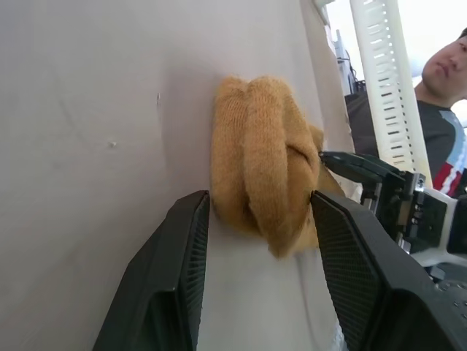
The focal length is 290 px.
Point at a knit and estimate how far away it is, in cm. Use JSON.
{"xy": [266, 167], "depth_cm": 9.1}
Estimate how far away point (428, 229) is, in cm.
20.2
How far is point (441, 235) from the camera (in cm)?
20.0
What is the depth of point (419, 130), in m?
0.319
